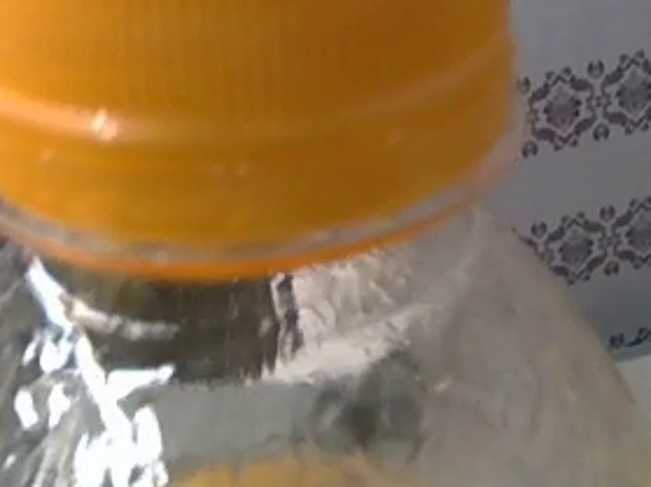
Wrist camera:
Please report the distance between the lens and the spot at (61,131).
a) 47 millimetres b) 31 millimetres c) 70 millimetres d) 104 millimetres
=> c) 70 millimetres
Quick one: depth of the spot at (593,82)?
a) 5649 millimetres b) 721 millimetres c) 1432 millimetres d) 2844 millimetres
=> b) 721 millimetres
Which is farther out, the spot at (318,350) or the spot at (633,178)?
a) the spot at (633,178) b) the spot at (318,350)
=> a) the spot at (633,178)
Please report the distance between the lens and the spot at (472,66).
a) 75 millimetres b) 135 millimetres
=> a) 75 millimetres
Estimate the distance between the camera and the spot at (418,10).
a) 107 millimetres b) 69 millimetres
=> b) 69 millimetres
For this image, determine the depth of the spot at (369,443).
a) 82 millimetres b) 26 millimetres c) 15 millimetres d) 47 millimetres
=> a) 82 millimetres
